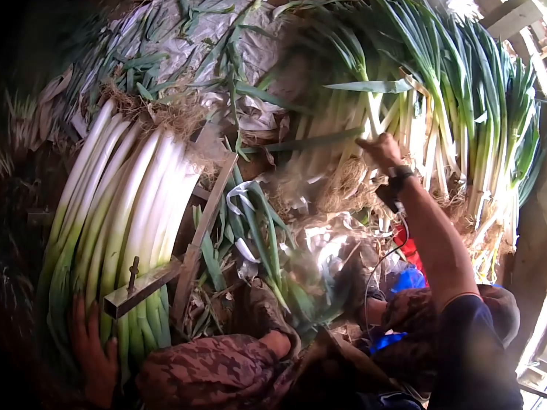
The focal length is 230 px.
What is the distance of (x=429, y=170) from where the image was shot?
52.7 cm

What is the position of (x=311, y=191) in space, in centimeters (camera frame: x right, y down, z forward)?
(10.3, -3.7, 60.7)

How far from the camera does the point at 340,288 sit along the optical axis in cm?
62.3

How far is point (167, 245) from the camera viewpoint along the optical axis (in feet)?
1.415

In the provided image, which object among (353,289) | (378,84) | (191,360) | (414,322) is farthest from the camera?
(353,289)

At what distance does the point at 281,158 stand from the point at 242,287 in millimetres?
407

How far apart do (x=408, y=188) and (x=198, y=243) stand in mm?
438

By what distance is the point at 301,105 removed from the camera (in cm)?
65.0

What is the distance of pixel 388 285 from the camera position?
2.137 feet

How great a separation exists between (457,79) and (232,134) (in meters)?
0.748

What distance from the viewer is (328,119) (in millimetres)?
616

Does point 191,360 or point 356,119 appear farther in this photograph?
point 356,119

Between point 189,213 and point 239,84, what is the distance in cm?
42.9

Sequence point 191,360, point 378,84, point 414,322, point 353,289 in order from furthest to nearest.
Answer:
point 353,289, point 378,84, point 414,322, point 191,360

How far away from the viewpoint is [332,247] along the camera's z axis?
0.633 m

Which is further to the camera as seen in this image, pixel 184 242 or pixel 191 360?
pixel 184 242

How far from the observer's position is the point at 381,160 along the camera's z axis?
43.0cm

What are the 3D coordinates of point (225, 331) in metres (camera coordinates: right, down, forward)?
(-0.171, 0.410, 0.650)

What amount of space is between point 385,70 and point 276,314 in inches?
30.94

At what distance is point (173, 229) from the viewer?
0.440 meters

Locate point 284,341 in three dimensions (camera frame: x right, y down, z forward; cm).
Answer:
(1.5, 36.5, 53.0)

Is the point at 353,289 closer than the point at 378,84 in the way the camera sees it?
No

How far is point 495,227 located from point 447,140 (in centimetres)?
39.1
